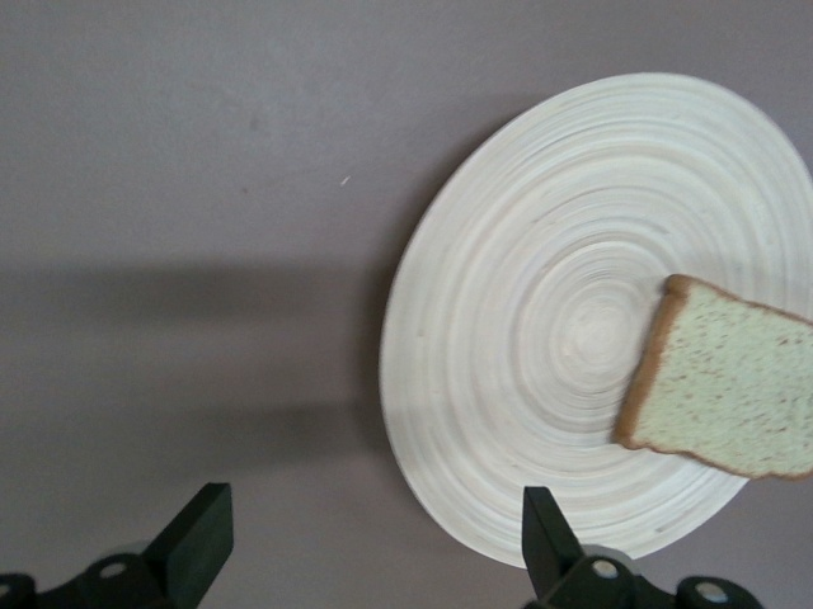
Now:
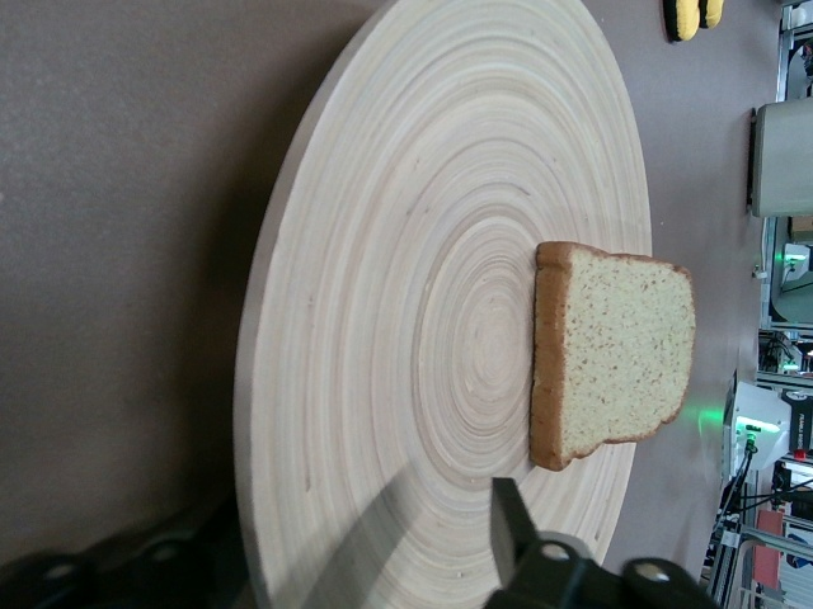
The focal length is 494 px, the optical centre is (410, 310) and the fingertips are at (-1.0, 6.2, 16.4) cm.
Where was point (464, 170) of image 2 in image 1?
[595, 203]
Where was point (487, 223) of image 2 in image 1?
[613, 245]
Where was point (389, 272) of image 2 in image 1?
[510, 251]
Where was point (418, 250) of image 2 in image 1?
[539, 245]
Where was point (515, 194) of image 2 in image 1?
[650, 230]
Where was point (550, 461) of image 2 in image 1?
[622, 438]
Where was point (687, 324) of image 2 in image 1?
out of view
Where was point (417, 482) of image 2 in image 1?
[505, 402]
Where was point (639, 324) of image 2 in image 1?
[764, 371]
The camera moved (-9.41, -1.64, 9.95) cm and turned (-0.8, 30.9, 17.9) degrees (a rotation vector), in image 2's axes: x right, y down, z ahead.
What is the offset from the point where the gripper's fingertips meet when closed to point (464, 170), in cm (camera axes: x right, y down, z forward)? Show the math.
Same point in image 1: (595, 203)
Lens distortion: small
Without the rotation = (595, 203) rotated by (0.8, -30.9, -17.9) degrees = (282, 190)
Parallax in x = 282 - 464 = -182 px
Pixels from centre = 282 - 410 = -128 px
Depth = (focal length × move right - pixels from centre × move ahead) / parallax = (494 × (-9.41) - (-128) × 9.95) / (-182) = (-4648.54 - (-1273.6)) / (-182) = -3374.94 / (-182) = 18.5 cm
Right of the camera = (x - centre x) × depth / focal length = (464 - 410) × 18.5 / 494 = 2.0 cm
Down from the camera = (y - centre y) × depth / focal length = (170 - 310) × 18.5 / 494 = -5.2 cm
Offset = (right, down, depth) - fingertips = (2.0, -5.2, 18.5) - (-1.0, 6.2, 16.4) = (3.0, -11.4, 2.1) cm
Between the fingers? no
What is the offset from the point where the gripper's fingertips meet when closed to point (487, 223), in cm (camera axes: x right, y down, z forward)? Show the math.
Same point in image 1: (613, 245)
Lens distortion: small
Without the rotation = (613, 245) rotated by (0.8, -30.9, -17.9) degrees = (311, 226)
Parallax in x = 311 - 487 = -176 px
Pixels from centre = 311 - 410 = -99 px
Depth = (focal length × move right - pixels from centre × move ahead) / parallax = (494 × (-9.41) - (-99) × 9.95) / (-176) = (-4648.54 - (-985.05)) / (-176) = -3663.49 / (-176) = 20.8 cm
Right of the camera = (x - centre x) × depth / focal length = (487 - 410) × 20.8 / 494 = 3.2 cm
Down from the camera = (y - centre y) × depth / focal length = (223 - 310) × 20.8 / 494 = -3.7 cm
Offset = (right, down, depth) - fingertips = (3.2, -3.7, 20.8) - (-1.0, 6.2, 16.4) = (4.2, -9.9, 4.4) cm
Between the fingers? no
